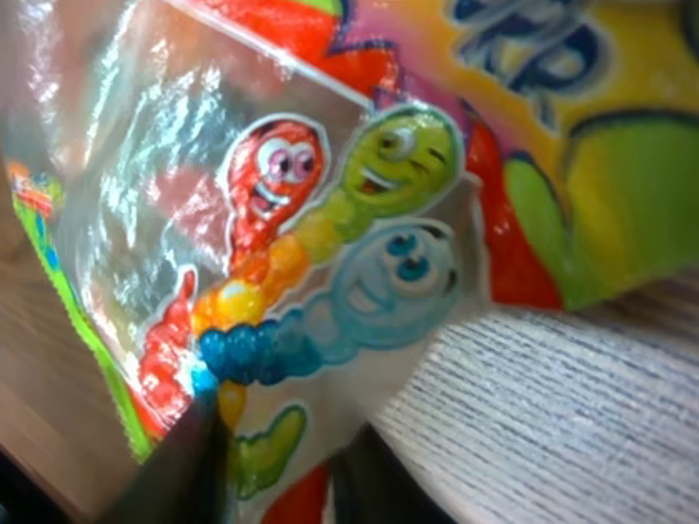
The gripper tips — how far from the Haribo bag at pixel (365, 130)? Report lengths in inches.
approx 2.1 inches
